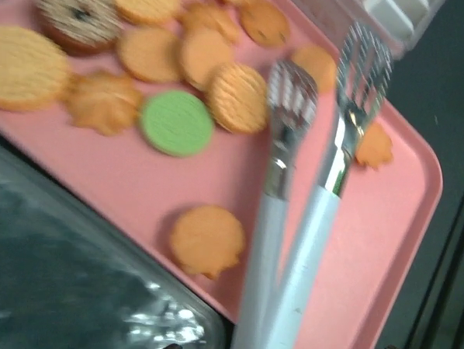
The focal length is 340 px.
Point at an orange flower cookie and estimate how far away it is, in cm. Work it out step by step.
Location: (103, 99)
Opposite edges: (95, 129), (113, 75)
Apparent size = sqrt((113 - 95)**2 + (129 - 75)**2) = 57 px
Real size ~ 3.3 cm
Depth = focal length * real size / apparent size = 340 * 3.3 / 57 = 19.7 cm
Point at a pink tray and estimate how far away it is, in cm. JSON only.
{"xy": [140, 185], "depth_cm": 19.5}
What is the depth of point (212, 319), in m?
0.191
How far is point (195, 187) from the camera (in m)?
0.210
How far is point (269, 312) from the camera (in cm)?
17.7
